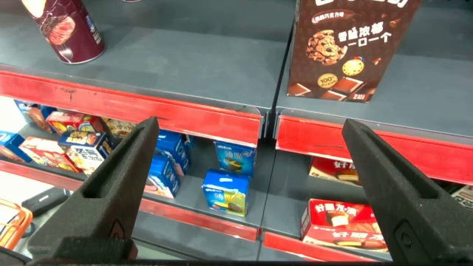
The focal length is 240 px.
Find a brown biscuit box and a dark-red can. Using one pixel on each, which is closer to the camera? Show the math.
Brown biscuit box: at (349, 32), depth ~ 21.7 cm
Dark-red can: at (68, 29), depth ~ 31.5 cm
Compare the depths: 21.7 < 31.5
Closer to the camera: brown biscuit box
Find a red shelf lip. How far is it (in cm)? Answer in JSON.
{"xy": [227, 227], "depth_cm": 62.3}
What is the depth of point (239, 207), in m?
0.582
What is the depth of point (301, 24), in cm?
21.5
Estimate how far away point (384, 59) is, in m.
0.237
